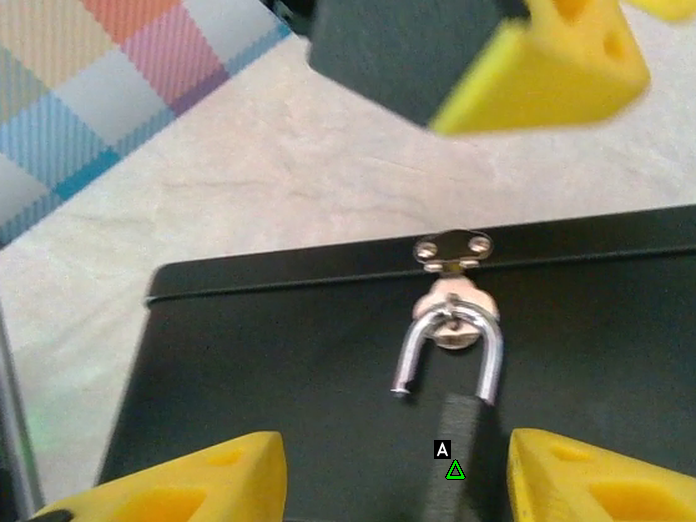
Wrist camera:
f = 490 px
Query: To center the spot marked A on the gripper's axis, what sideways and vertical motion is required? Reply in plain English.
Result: Aligning the claw with the spot marked A in the end effector's frame takes 0.5 in right and 0.4 in down.
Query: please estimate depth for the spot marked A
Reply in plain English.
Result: The spot marked A is at a depth of 4.1 in.
